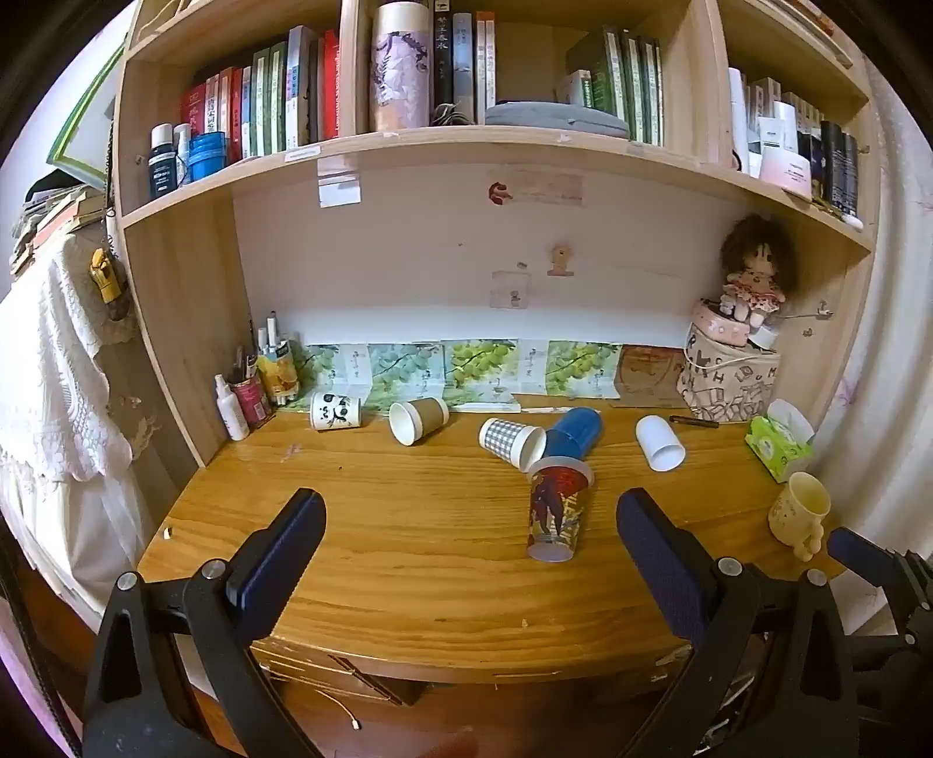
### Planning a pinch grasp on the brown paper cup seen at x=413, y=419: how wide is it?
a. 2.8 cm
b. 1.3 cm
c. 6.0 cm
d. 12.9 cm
c

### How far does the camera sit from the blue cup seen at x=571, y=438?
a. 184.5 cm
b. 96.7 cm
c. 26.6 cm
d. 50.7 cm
d

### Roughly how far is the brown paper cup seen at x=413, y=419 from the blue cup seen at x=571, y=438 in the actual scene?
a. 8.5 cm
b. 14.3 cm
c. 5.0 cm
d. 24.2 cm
d

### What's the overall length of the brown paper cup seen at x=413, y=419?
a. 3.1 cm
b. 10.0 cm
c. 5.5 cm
b

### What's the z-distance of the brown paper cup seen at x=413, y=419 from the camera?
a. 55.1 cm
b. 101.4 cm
a

